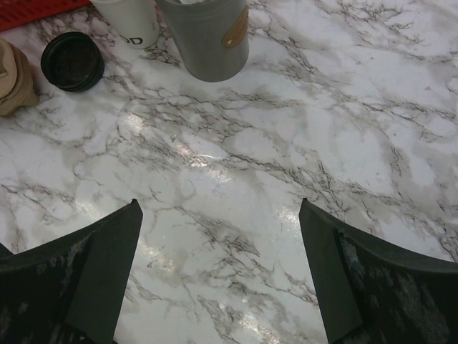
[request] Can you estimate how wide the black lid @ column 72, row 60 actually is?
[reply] Close to 9.0 cm.
